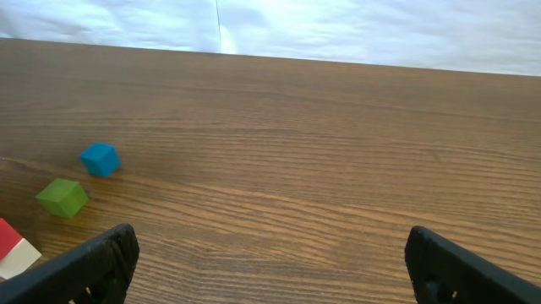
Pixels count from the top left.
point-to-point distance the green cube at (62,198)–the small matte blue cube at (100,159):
57 millimetres
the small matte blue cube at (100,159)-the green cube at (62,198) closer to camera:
The green cube
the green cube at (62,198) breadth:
39 millimetres
